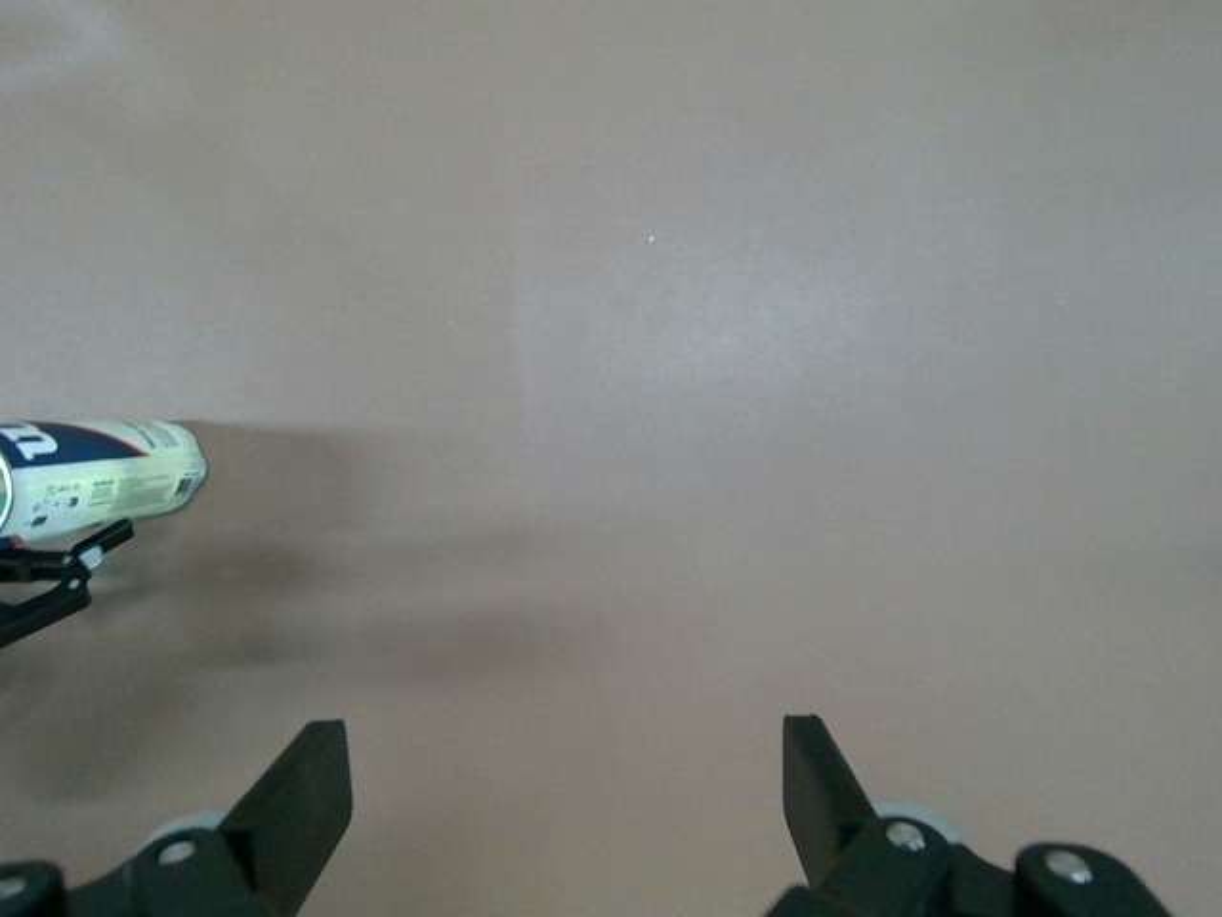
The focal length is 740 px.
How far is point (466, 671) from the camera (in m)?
0.610
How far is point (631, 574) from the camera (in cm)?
60.7
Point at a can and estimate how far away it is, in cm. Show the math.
Pixel: (96, 472)
Opposite edges: (101, 421), (103, 522)
Size in the image = √((103 − 101)² + (522 − 421)²) = 101 px
Real size ≈ 7.0 cm
Depth = focal length × real size / size in the image = 740 × 7.0 / 101 = 51.3 cm
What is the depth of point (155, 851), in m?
0.102
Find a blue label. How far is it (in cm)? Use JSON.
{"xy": [41, 444], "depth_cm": 43.0}
